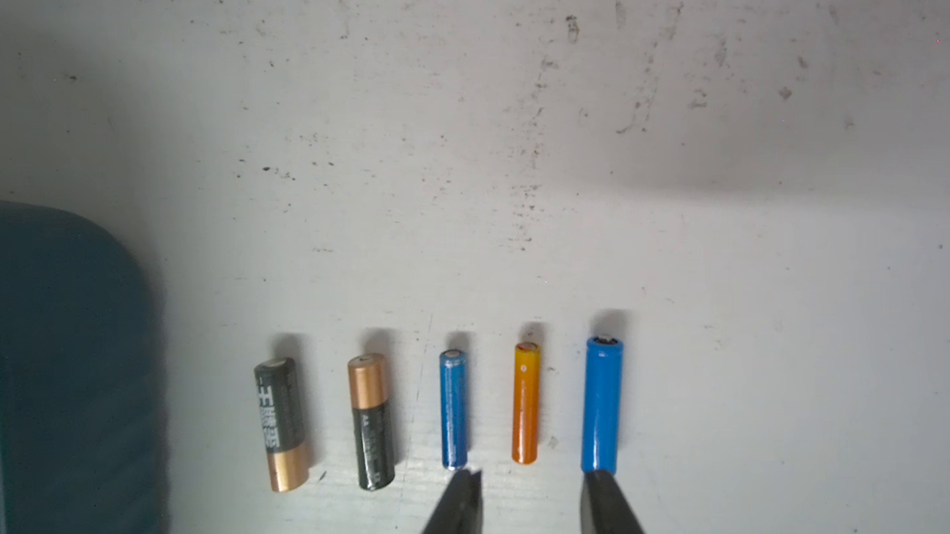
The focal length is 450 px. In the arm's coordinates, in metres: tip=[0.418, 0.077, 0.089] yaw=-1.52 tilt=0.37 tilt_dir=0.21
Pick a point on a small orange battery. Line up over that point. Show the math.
Small orange battery: at (526, 352)
Where the gripper would land: (534, 363)
Offset right in the image ≈ -0.003 m
Offset up in the image ≈ 0.004 m
Image right, in the arm's axes = (cos(yaw), sin(yaw)) = (cos(-1.52), sin(-1.52)) = (0.051, -0.999)
Image up, in the arm's axes = (-sin(yaw), cos(yaw)) = (0.999, 0.051)
Move = offset right × image right + offset up × image up = -0.003 × (0.051, -0.999) + 0.004 × (0.999, 0.051) = (0.004, 0.003) m
New position = tip + move = (0.418, 0.077) + (0.004, 0.003) = (0.422, 0.080) m
Length of the move = √(0.004² + 0.003²) = 0.005 m
Lined up to begin with (within 0.02 m)? 0.005 < 0.02, so yes
